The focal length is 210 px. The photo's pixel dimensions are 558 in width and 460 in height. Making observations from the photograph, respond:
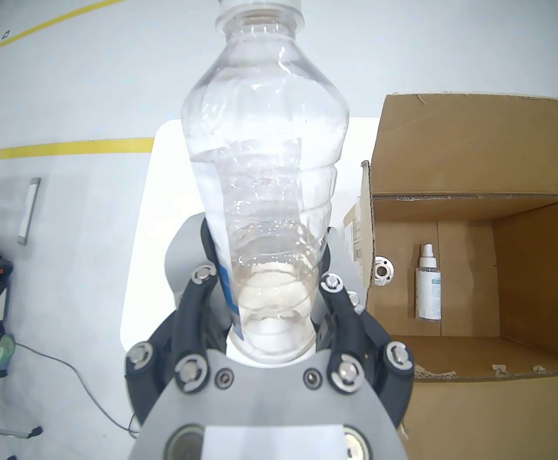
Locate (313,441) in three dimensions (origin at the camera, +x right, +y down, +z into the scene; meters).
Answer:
(0.009, 0.046, 0.043)

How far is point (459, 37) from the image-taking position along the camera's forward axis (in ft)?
3.606

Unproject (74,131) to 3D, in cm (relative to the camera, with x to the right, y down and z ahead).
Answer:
(-142.6, -72.6, 140.2)

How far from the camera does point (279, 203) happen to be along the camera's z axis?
7.7 centimetres

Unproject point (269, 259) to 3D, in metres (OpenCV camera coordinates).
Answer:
(-0.001, 0.011, 0.084)

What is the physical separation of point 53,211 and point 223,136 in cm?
192.5

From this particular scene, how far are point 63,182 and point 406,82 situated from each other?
88.39 inches

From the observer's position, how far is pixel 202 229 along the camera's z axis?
0.106 metres

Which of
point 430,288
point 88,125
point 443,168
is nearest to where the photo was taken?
point 443,168

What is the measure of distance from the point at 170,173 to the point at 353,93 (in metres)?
1.126

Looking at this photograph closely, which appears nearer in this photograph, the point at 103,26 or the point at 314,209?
the point at 314,209

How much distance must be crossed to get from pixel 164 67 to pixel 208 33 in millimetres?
394

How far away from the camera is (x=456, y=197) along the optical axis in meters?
0.293

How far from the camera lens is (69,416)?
1082mm

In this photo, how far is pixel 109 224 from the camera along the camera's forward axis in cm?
123.6

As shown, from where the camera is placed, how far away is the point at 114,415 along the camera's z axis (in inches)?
41.20

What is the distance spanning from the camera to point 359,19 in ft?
3.998

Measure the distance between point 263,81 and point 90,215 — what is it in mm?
1663

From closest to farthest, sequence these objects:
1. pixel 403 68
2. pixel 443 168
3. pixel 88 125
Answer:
pixel 443 168 < pixel 403 68 < pixel 88 125

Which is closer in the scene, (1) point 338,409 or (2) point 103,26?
(1) point 338,409

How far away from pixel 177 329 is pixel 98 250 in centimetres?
153.4

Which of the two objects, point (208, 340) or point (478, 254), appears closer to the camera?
point (208, 340)

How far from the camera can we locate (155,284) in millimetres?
481
